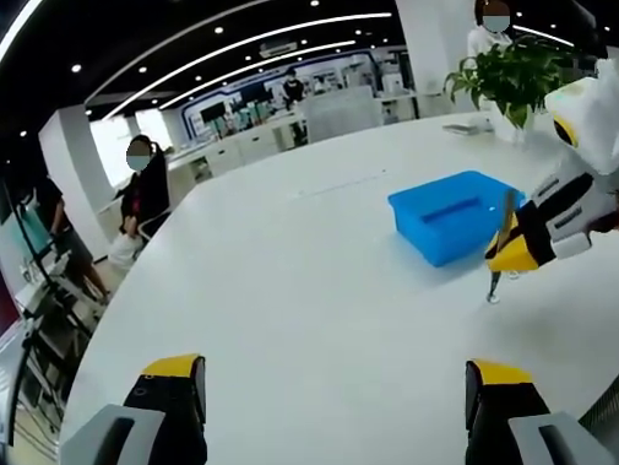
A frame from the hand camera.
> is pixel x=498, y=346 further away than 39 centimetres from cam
nope
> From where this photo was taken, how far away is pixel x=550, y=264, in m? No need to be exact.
roughly 0.21 metres
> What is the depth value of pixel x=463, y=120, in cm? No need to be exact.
roughly 87 centimetres
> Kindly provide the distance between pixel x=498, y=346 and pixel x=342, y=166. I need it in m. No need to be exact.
roughly 0.61 metres
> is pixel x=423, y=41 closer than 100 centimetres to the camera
nope
